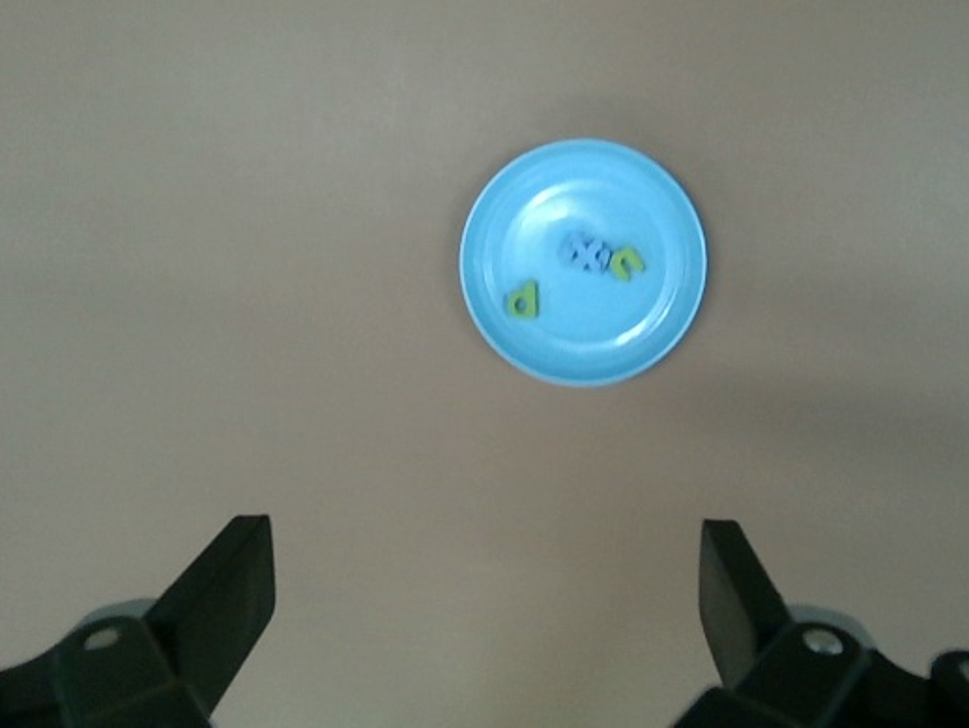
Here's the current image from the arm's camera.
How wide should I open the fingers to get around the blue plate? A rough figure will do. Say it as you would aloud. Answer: twenty centimetres
